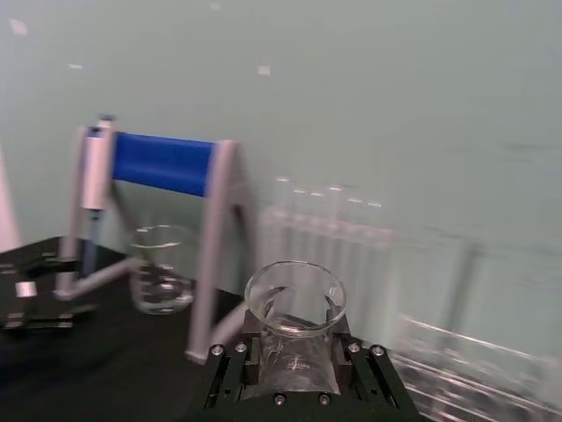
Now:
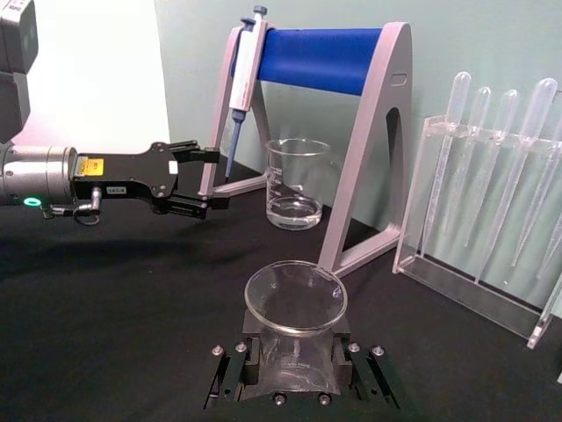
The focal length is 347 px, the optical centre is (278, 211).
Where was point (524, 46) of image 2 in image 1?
[323, 154]
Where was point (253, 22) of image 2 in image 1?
[100, 129]
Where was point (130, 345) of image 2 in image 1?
out of view
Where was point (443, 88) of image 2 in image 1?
[275, 181]
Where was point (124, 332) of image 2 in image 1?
out of view
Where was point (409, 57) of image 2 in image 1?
[243, 165]
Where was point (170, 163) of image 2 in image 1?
[22, 284]
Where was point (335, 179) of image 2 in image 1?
[200, 257]
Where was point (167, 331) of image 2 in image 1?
out of view
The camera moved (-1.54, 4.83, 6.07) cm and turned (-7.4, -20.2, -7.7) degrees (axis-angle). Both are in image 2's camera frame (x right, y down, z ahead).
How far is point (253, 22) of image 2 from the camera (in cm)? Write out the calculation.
Same point in image 1: (100, 129)
Lens distortion: small
Without the rotation = (100, 129) rotated by (7.4, 20.2, 7.7) degrees = (246, 77)
Shift in y = 77 - 22 = 55 px
Pixels from centre = 77 - 211 = -134 px
Depth = (focal length · move down - pixels from centre · move ahead) / shift = (347 · 4.83 - (-134) · 6.07) / 55 = (1676.01 - (-813.38)) / 55 = 2489.39 / 55 = 45.3 cm
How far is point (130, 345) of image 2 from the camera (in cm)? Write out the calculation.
Same point in image 1: out of view, so can't triangulate
Estimated depth ≈ 30.9 cm
